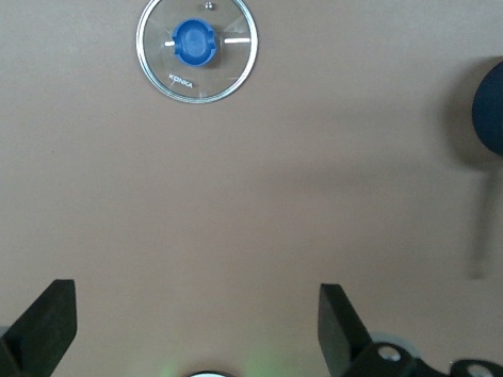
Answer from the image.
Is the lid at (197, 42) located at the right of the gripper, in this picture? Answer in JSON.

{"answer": false}

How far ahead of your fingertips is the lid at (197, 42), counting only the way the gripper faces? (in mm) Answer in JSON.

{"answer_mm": 397}

